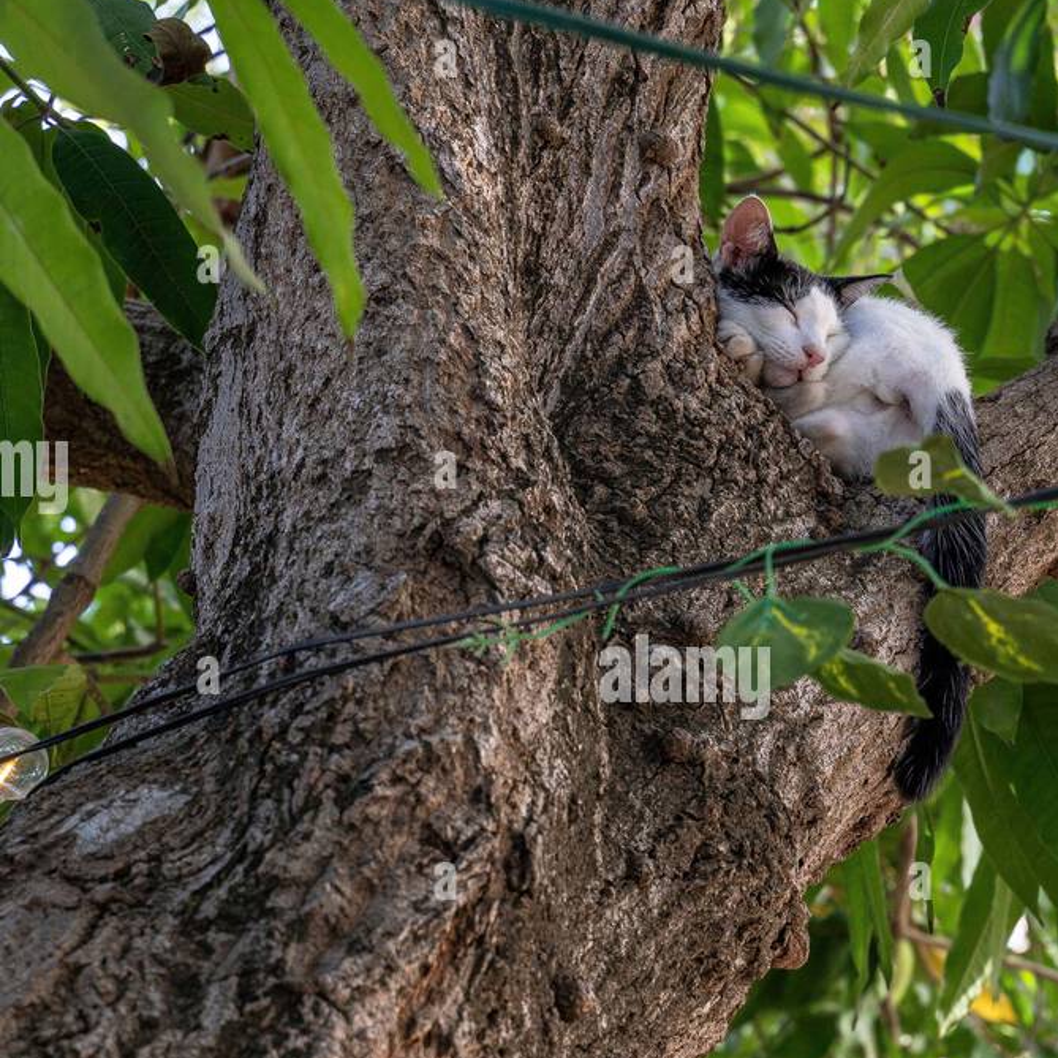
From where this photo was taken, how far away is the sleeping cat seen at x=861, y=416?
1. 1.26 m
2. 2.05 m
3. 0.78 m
2. 2.05 m

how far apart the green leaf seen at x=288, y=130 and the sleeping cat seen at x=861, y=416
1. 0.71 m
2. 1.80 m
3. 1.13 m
1. 0.71 m

